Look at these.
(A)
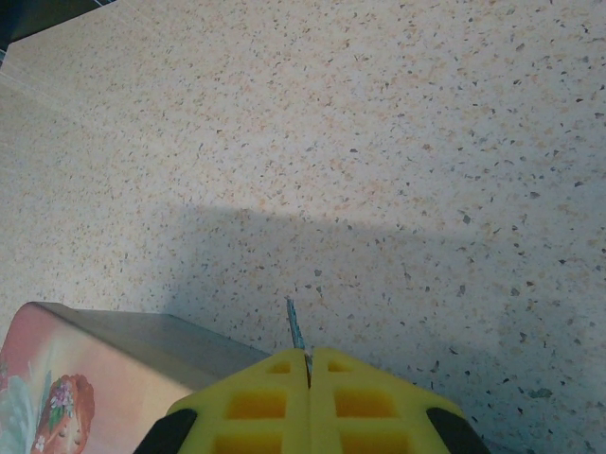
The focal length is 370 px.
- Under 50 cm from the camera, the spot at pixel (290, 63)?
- yep
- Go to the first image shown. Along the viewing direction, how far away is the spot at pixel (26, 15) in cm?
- It's roughly 48.3 cm from the lens.
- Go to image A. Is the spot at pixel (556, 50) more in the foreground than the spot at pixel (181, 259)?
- yep
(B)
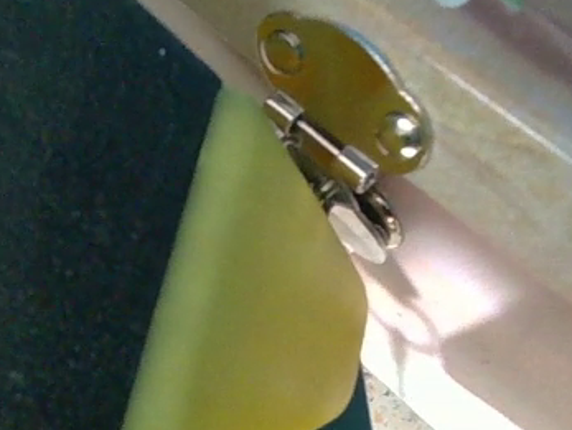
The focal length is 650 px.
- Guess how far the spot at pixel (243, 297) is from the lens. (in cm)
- Roughly 5.3 cm from the viewpoint.
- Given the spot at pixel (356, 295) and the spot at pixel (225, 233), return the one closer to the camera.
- It's the spot at pixel (225, 233).
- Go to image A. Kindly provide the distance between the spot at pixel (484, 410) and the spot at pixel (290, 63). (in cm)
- roughly 22.3 cm
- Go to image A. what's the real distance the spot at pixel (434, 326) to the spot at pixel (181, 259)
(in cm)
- About 17.0 cm, straight-line.
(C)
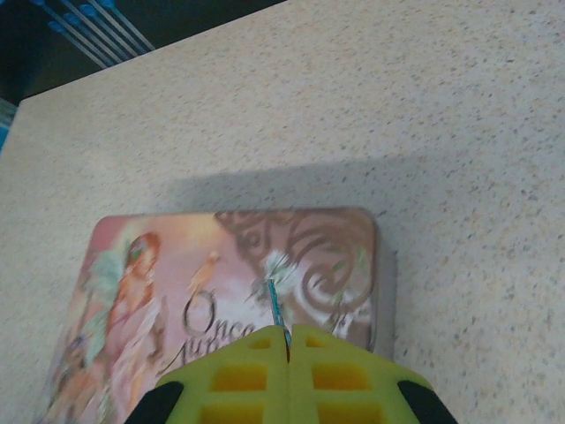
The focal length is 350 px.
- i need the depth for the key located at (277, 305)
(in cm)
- That's 19.8 cm.
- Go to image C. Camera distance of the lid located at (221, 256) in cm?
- I'd say 22.8 cm.
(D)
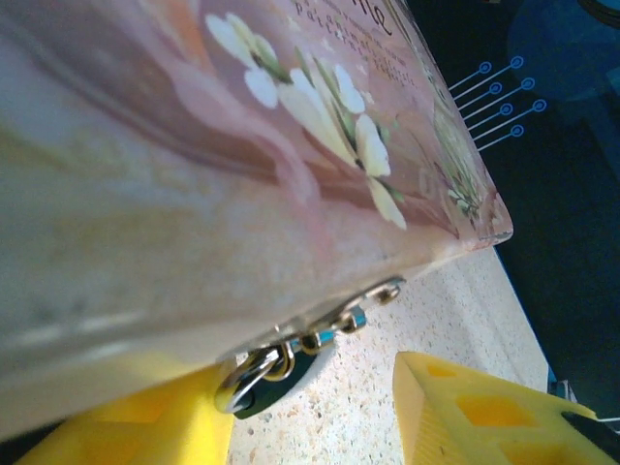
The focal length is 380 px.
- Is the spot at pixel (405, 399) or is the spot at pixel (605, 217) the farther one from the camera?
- The spot at pixel (605, 217), I'd say.
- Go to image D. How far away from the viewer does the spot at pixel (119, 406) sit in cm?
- 6.6 cm, roughly.
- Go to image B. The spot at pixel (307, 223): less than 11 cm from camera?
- yep
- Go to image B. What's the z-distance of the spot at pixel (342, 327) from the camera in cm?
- 7.9 cm from the camera.
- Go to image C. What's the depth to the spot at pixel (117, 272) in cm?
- About 26.6 cm.
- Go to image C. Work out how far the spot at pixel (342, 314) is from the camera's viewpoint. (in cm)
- 18.0 cm from the camera.
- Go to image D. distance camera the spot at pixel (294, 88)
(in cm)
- 6.7 cm.
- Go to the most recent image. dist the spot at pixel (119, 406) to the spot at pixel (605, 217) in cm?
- About 62.7 cm apart.
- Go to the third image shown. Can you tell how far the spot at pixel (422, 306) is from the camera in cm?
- Looks like 24.2 cm.
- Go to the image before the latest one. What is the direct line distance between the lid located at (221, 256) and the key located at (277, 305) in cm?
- I get 5.4 cm.
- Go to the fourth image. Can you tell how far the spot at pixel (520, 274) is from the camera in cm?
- It's 57.4 cm away.
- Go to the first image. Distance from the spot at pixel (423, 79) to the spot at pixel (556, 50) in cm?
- approx 5.8 cm
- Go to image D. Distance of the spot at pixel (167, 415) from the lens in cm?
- 6.2 cm from the camera.
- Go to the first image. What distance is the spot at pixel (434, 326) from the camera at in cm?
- Around 16.3 cm.
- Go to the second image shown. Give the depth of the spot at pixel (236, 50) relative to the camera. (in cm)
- It's roughly 9.2 cm from the lens.
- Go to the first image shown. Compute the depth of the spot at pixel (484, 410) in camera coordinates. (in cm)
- About 14.6 cm.
